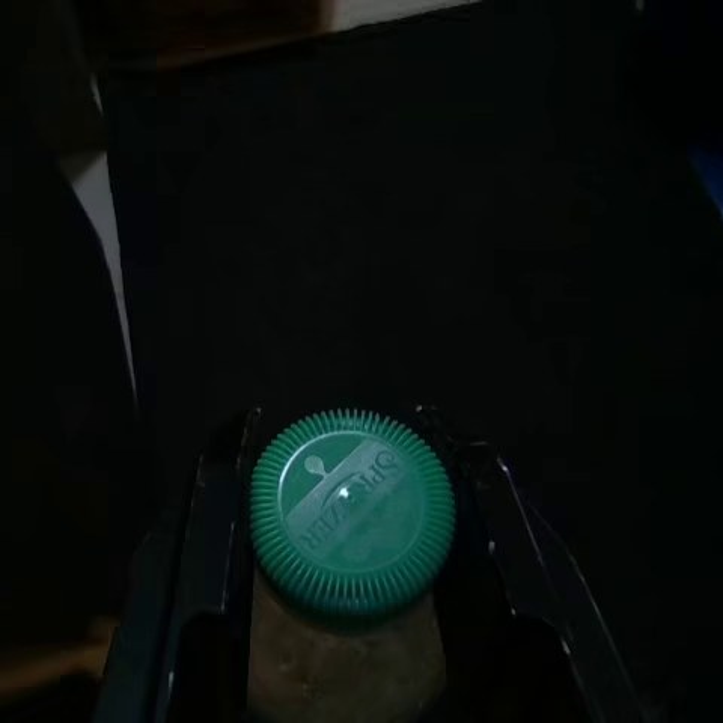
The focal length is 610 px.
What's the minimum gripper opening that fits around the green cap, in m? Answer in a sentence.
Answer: The real width of the green cap is roughly 0.026m.
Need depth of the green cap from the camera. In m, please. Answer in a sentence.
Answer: The range from the camera to the green cap is 0.078m.
